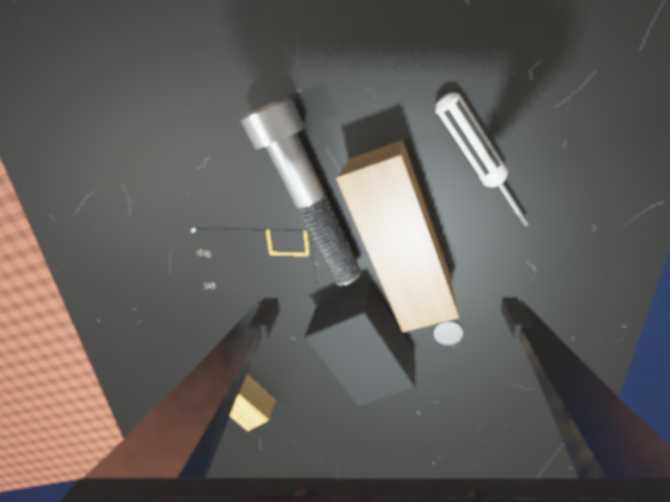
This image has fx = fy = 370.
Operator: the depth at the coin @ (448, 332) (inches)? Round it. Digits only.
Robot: 11
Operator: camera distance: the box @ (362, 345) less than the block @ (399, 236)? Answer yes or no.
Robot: No.
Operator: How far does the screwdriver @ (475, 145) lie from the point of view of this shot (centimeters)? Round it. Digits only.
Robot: 20
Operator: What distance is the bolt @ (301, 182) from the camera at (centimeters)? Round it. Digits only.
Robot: 22
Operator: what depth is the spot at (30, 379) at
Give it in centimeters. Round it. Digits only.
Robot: 39
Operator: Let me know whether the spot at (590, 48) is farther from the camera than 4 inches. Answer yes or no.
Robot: Yes.
